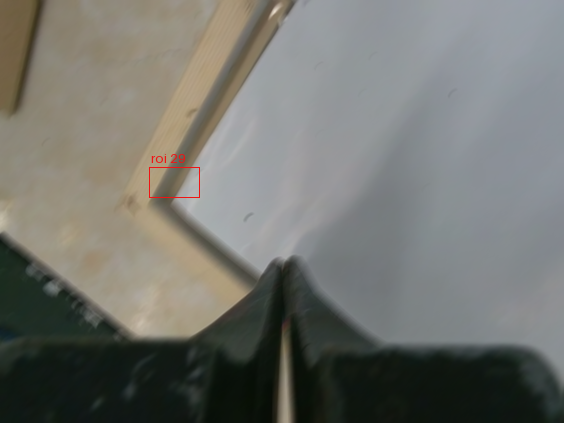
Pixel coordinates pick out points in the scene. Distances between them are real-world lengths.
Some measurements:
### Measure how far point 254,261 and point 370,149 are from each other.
3.0 in

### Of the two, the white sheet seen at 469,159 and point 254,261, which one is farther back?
point 254,261

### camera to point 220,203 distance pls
7.4 in

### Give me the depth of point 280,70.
6.5 in

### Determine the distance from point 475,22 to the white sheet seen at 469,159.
1.9 in

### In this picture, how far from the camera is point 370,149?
6.2 in

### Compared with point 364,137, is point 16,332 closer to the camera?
no

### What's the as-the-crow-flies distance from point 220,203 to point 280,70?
2.7 in

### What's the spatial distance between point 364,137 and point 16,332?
10.4 in

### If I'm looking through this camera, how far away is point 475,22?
5.3 in

